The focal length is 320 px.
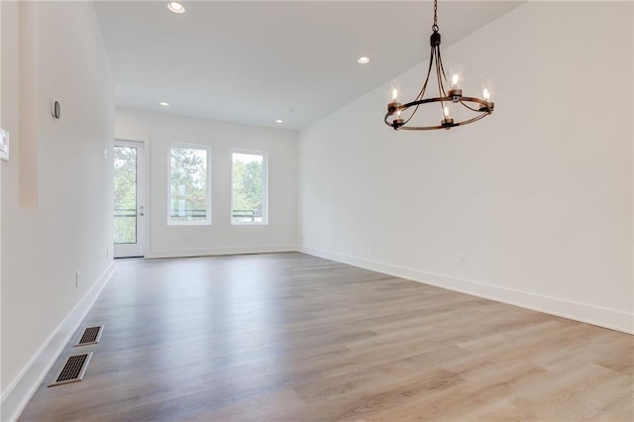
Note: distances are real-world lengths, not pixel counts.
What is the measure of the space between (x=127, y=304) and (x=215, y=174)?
14.4 feet

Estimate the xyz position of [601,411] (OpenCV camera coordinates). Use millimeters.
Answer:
(1376, 970, 1566)

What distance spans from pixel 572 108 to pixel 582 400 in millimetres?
2525

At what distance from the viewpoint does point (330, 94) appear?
18.5ft

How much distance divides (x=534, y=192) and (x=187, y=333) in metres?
3.47

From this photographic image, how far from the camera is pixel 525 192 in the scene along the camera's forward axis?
3334 mm

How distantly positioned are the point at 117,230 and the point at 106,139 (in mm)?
2812

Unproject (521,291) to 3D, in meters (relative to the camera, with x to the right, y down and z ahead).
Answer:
(2.11, 0.83, 3.35)

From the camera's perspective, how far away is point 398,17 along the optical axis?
3.41m

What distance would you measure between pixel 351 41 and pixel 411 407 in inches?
148

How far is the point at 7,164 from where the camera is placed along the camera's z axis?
4.82 ft

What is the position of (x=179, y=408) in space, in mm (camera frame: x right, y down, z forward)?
(-652, 940, 1541)

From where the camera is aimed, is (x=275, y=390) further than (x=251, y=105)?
No

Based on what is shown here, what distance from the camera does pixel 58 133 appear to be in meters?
2.23

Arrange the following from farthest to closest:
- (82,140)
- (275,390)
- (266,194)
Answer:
(266,194) → (82,140) → (275,390)

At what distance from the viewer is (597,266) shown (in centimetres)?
281

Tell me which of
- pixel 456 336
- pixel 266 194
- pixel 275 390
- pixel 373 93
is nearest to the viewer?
pixel 275 390

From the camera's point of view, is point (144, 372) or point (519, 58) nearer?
point (144, 372)

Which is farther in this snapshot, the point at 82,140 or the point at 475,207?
the point at 475,207

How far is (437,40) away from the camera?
7.76ft

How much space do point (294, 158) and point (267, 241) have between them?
2199mm

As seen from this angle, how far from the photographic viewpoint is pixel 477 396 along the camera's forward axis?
5.49 ft

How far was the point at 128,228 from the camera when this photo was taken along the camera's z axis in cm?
661
